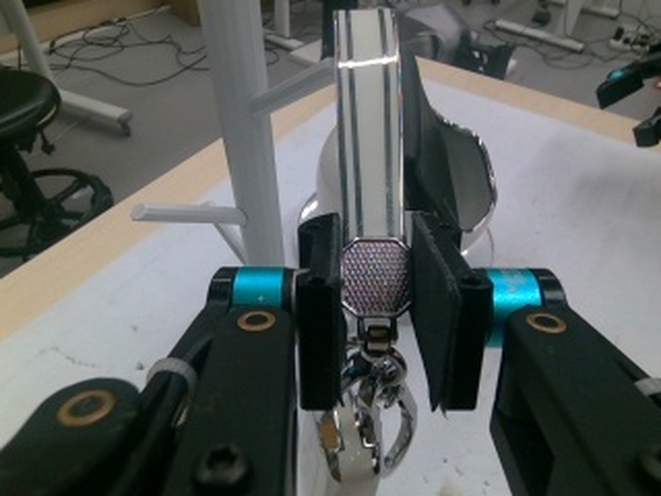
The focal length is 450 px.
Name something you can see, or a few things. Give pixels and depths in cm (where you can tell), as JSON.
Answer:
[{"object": "clasp ring", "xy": [372, 412]}, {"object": "chrome keychain", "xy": [374, 207], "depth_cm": 11.5}, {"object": "peg", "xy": [178, 213], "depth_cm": 17.6}]

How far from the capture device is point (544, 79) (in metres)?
2.109

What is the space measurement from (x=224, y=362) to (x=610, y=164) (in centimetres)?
53.8

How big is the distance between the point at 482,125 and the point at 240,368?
0.530 metres

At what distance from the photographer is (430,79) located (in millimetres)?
614

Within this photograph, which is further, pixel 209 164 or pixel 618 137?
pixel 618 137

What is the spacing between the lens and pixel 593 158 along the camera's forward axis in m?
0.490

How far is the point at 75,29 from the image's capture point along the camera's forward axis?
7.429 feet

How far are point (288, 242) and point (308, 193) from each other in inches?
2.72

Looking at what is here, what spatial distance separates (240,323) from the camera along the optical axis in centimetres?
7.3

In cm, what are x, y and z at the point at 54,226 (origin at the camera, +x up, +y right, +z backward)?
(5.6, -71.6, -116.8)

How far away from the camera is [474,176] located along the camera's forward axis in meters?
0.335

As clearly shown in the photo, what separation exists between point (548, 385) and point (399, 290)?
0.163 ft

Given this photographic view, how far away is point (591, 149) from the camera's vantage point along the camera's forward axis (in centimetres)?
50.3

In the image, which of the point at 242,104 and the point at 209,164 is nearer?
the point at 242,104

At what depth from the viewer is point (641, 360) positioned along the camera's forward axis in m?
0.312

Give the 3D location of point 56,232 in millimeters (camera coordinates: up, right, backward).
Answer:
(40, -712, -1170)

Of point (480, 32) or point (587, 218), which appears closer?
point (587, 218)
